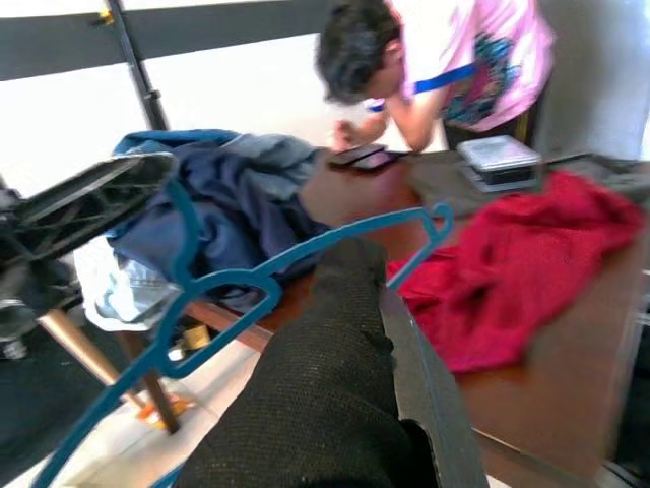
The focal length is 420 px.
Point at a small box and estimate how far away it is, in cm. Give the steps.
Position in the image: (500, 165)
Edge pixels: (462, 169), (540, 158)
Apparent size = √((540 − 462)² + (169 − 158)²) = 79 px
Physical size ≈ 13.5 cm
Distance = focal length × physical size ÷ apparent size = 420 × 13.5 ÷ 79 = 71.8 cm
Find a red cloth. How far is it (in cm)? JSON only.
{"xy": [531, 249], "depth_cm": 46.2}
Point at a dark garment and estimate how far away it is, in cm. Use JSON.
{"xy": [247, 228], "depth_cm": 48.2}
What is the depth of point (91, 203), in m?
0.19
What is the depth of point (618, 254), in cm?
46.9
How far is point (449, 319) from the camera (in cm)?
39.0
